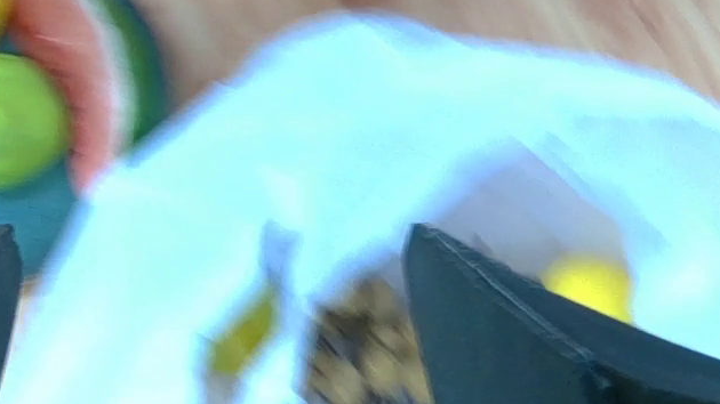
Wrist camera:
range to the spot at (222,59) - 456 mm.
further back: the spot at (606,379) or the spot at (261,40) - The spot at (261,40).
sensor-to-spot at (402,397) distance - 432 mm.
